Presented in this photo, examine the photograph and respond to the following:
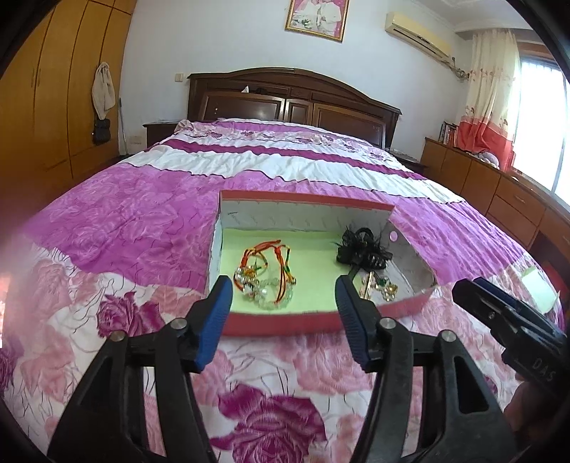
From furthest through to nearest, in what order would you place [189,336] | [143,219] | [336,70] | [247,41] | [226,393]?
[336,70], [247,41], [143,219], [226,393], [189,336]

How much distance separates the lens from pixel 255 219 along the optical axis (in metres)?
0.310

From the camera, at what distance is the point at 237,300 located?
23.4 cm

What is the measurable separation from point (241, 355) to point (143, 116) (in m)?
2.405

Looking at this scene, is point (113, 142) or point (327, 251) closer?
point (327, 251)

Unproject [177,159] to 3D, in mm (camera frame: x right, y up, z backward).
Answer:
(-350, 230, -657)

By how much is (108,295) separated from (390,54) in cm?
258.9

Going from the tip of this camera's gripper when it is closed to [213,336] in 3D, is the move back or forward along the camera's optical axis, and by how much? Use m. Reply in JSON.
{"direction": "back", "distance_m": 0.054}

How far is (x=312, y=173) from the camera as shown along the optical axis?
0.684 meters

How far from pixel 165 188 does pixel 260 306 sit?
372 millimetres

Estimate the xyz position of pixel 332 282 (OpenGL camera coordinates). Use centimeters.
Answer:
(6.7, -7.2, -27.8)

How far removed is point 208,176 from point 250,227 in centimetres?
30.7

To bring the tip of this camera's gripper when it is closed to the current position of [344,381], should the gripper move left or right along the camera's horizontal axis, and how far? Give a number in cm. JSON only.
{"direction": "right", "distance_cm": 5.9}

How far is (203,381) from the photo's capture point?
143 mm

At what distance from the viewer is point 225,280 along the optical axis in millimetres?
105

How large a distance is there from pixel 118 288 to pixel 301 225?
0.886 feet

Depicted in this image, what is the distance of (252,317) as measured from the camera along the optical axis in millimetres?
174

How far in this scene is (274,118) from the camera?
68.24 inches

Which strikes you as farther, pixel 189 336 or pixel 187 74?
pixel 187 74

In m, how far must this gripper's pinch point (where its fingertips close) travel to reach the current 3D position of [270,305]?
0.117

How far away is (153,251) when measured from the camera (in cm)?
26.9

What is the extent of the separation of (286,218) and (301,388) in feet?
0.740

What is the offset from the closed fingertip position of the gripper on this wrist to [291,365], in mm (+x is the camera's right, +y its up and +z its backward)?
(10, -94, -44)

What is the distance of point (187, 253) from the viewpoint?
282mm

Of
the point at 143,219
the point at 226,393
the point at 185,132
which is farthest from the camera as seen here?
the point at 185,132

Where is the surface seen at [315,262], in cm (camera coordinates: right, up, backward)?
(4.9, -5.0, -30.7)

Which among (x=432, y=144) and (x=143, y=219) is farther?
(x=432, y=144)
